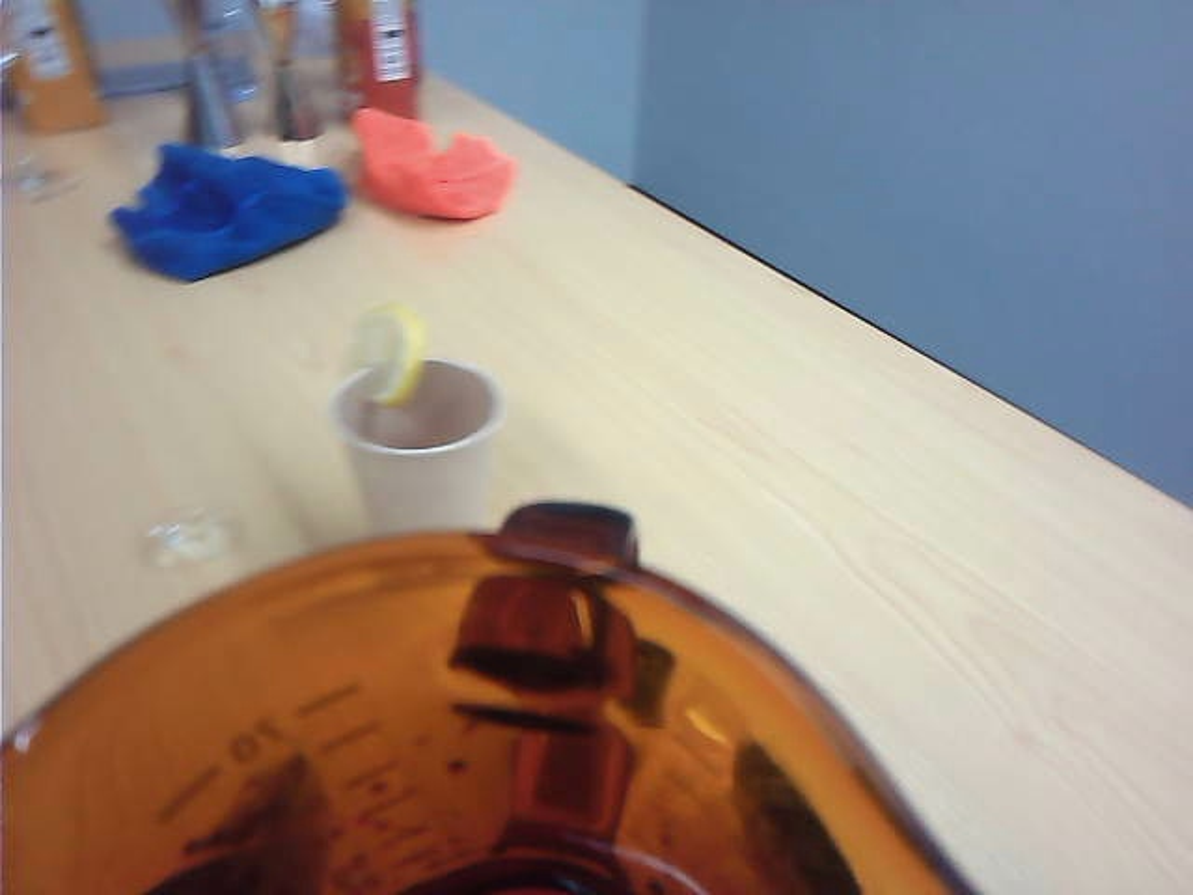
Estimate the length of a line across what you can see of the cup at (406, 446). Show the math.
Actual size ~ 6.0 cm
Edge pixels: (349, 450), (491, 442)
Size in pixels = sqrt((491 - 349)**2 + (450 - 442)**2) = 142 px
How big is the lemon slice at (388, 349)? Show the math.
Actual size ~ 4.7 cm
Edge pixels: (378, 401), (397, 304)
Size in pixels = sqrt((397 - 378)**2 + (401 - 304)**2) = 99 px
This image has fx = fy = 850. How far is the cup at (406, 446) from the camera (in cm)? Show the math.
Distance from the camera = focal length * actual size / size in pixels = 850 * 6.0 / 142 = 35.9 cm
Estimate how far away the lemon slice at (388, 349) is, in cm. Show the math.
Distance from the camera = focal length * actual size / size in pixels = 850 * 4.7 / 99 = 40.4 cm
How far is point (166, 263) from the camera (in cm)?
63.0
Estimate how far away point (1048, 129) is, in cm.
156.2
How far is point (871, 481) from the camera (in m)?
0.513
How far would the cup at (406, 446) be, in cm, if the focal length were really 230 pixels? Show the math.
Distance from the camera = focal length * actual size / size in pixels = 230 * 6.0 / 142 = 9.7 cm
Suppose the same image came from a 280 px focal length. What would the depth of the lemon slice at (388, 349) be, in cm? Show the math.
Distance from the camera = focal length * actual size / size in pixels = 280 * 4.7 / 99 = 13.3 cm
